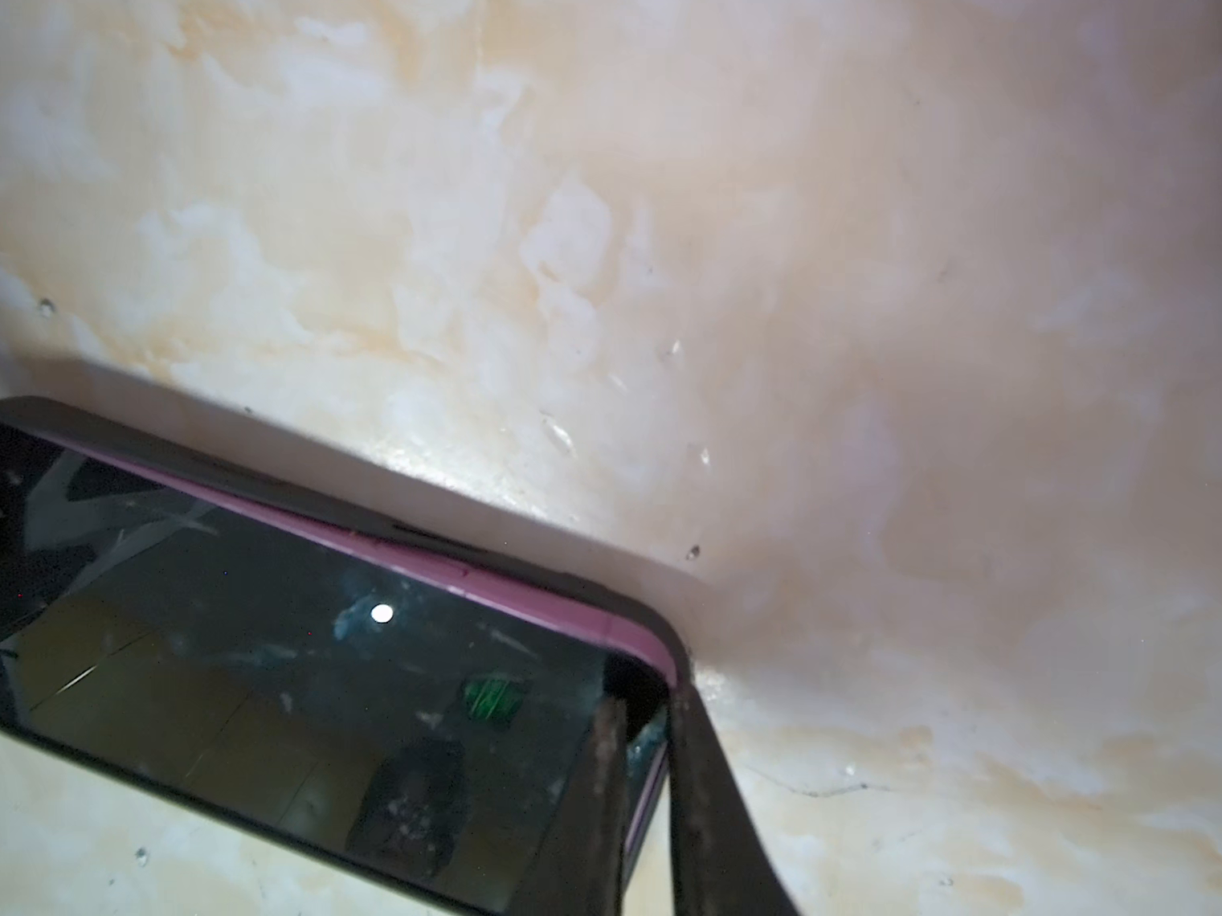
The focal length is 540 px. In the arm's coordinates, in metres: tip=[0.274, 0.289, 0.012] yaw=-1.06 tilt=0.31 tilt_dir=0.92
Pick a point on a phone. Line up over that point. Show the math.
Phone: pixel (336, 676)
Going straight down, the gripper lands at: (636, 712)
Error right in the picture ≈ -0.060 m
Error up in the picture ≈ -0.001 m
Picture right, in the arm's axes = (cos(yaw), sin(yaw)) = (cos(-1.06), sin(-1.06)) = (0.489, -0.872)
Picture up, in the arm's axes = (-sin(yaw), cos(yaw)) = (0.872, 0.489)
Move = error right × picture right + error up × picture up = -0.060 × (0.489, -0.872) + (-0.001) × (0.872, 0.489) = (-0.030, 0.052) m
Target = tip + move = (0.274, 0.289) + (-0.030, 0.052) = (0.244, 0.341) m
Distance to move = √((-0.030)² + 0.052²) = 0.060 m
Lined up before moving (within 0.02 m)? 0.060 ≥ 0.02, so no
